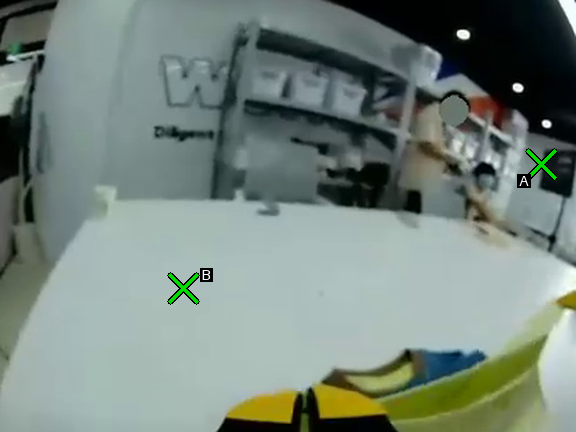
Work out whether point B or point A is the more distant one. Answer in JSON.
{"answer": "point A"}
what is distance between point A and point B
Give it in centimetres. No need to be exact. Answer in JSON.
{"answer_cm": 566}
